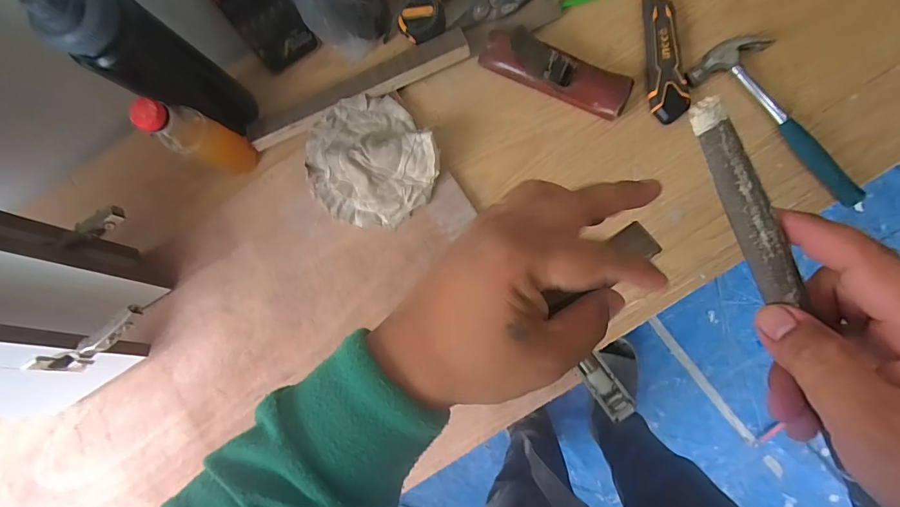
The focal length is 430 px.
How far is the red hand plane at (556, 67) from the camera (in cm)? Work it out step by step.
Opposite edges: (487, 38), (626, 105)
Physical size: about 19.5 cm
Size in pixels = sqrt((626 - 487)^2 + (105 - 38)^2) = 154 px
Depth = focal length * physical size / size in pixels = 430 * 19.5 / 154 = 54.4 cm
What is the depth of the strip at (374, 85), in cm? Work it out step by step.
Opposite edges: (248, 138), (467, 40)
Physical size: about 32.2 cm
Size in pixels = sqrt((467 - 248)^2 + (138 - 40)^2) = 240 px
Depth = focal length * physical size / size in pixels = 430 * 32.2 / 240 = 57.7 cm
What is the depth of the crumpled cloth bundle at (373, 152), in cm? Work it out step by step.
Opposite edges: (304, 161), (439, 161)
Physical size: about 17.8 cm
Size in pixels = 439 - 304 = 135 px
Depth = focal length * physical size / size in pixels = 430 * 17.8 / 135 = 56.7 cm
